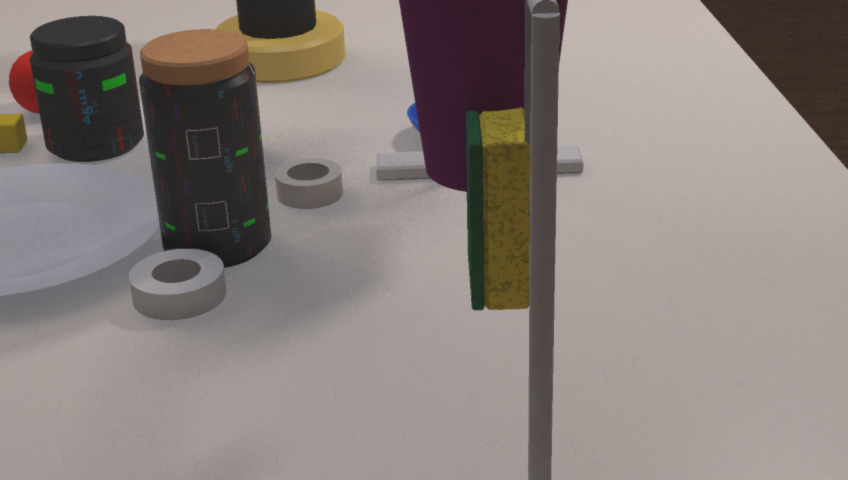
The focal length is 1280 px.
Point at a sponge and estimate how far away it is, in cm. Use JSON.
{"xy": [498, 209], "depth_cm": 57.5}
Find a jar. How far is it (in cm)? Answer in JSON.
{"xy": [86, 88], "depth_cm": 101.1}
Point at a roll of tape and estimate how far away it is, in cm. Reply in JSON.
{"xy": [177, 284], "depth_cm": 82.3}
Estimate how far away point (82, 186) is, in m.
0.979
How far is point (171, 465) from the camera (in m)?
0.687
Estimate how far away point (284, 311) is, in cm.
82.6
